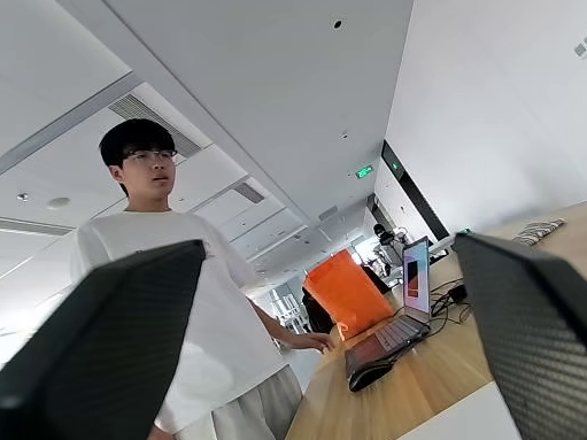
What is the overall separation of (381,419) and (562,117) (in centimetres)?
147.6

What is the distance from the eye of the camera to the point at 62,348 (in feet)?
0.177

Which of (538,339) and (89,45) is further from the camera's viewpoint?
(89,45)

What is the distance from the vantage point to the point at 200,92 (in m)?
1.907

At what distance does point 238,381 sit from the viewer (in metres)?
0.865

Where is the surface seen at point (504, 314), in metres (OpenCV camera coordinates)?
(0.044, 0.020, 0.070)

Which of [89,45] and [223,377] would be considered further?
[89,45]

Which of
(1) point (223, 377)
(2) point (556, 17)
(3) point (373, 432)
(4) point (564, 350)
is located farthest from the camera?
(2) point (556, 17)

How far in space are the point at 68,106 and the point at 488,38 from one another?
203.5 cm

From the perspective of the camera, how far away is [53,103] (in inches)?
68.47

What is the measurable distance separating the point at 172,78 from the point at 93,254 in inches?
45.72

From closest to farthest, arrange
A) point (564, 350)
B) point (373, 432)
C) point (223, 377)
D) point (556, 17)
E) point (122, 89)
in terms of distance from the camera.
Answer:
point (564, 350), point (373, 432), point (223, 377), point (556, 17), point (122, 89)

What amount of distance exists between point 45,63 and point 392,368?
5.994 ft

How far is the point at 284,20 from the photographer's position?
1.753m

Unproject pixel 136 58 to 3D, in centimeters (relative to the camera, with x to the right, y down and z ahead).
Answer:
(-68.9, -70.9, 158.7)

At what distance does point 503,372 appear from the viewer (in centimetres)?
7.2

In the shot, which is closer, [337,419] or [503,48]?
[337,419]

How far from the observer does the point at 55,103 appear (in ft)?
5.727

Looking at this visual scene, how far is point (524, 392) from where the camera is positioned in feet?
0.215

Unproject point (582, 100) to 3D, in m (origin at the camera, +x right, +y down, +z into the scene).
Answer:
(1.093, -0.451, 1.294)

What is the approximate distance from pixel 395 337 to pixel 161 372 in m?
0.941

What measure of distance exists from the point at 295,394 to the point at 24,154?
186.6cm

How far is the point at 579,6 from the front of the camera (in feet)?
3.756
